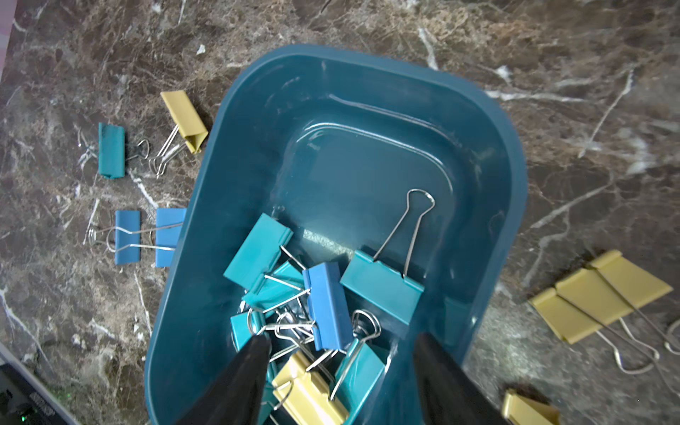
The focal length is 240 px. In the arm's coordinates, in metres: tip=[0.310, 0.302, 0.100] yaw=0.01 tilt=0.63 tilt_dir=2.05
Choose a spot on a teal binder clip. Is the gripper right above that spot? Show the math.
Teal binder clip: pixel (386, 287)
Spot straight below the gripper: (369, 304)
Offset right in the image ≈ 0.010 m
Offset up in the image ≈ 0.011 m
Image right, in the arm's axes = (cos(yaw), sin(yaw)) = (cos(0.01), sin(0.01)) = (1.000, 0.010)
Image up, in the arm's axes = (-sin(yaw), cos(yaw)) = (-0.010, 1.000)
Move = offset right · image right + offset up · image up = 0.010 · (1.000, 0.010) + 0.011 · (-0.010, 1.000) = (0.010, 0.011) m
New position = tip + move = (0.310, 0.302) + (0.010, 0.011) = (0.320, 0.313) m
Length of the move = √(0.010² + 0.011²) = 0.015 m
Lined up (within 0.02 m)? 0.015 < 0.02, so yes
